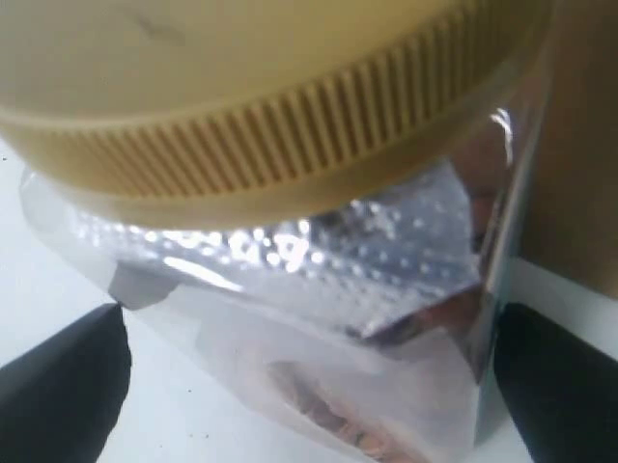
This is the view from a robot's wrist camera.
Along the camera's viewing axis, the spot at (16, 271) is 26.5 centimeters out.
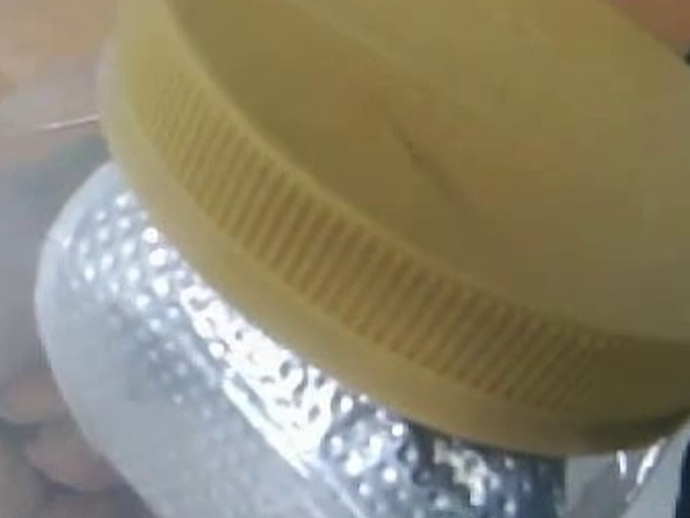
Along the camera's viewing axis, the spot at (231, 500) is 11.8 centimeters out.
